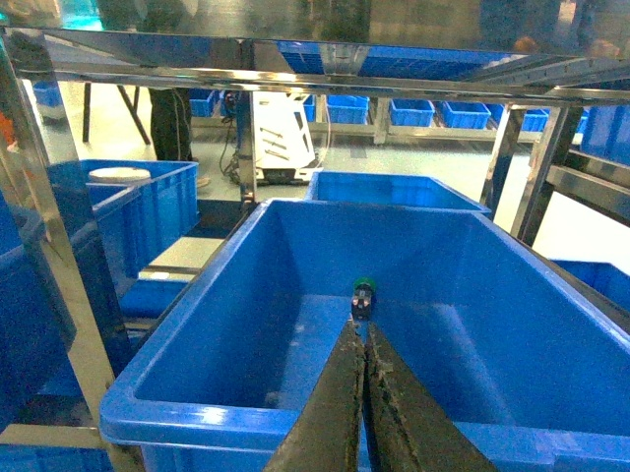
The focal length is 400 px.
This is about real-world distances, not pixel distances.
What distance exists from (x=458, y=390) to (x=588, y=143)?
806mm

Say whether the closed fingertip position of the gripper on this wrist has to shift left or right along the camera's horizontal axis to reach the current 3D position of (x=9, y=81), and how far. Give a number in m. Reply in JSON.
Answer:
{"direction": "left", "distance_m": 0.201}

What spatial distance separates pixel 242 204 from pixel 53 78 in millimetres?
808

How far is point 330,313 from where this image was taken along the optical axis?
0.648 metres

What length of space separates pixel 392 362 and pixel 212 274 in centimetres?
31.0

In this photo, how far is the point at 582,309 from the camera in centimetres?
34.6

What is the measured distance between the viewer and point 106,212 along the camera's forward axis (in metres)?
0.570

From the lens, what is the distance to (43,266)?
0.998ft

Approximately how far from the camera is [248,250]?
48.5 centimetres

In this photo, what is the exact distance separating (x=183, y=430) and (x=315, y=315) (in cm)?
44.7

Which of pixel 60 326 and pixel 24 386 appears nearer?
pixel 60 326

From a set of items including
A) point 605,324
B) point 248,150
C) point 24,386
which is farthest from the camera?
point 248,150

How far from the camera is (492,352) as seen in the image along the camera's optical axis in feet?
1.692

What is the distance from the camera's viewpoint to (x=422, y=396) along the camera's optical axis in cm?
7.4

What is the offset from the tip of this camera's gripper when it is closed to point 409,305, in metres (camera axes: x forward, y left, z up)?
(0.582, -0.141, -0.082)

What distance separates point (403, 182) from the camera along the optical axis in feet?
3.571

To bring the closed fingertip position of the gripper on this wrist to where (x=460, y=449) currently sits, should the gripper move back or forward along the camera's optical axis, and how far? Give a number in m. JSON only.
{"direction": "back", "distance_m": 0.038}

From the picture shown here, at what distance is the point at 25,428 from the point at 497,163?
41.61 inches

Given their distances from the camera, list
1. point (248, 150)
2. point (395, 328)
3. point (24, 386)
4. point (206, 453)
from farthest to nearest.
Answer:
point (248, 150), point (395, 328), point (24, 386), point (206, 453)

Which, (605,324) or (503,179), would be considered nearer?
(605,324)

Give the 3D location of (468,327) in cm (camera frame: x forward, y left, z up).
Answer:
(61.0, -22.6, -12.9)

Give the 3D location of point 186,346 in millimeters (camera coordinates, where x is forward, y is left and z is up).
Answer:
(296, 102, -77)

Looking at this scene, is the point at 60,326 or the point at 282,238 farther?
the point at 282,238

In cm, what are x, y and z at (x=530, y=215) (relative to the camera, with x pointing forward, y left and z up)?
(101.5, -53.8, 7.5)

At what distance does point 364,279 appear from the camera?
68.6 cm

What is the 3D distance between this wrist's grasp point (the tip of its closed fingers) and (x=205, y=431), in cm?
14.1

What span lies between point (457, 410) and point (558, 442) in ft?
0.894
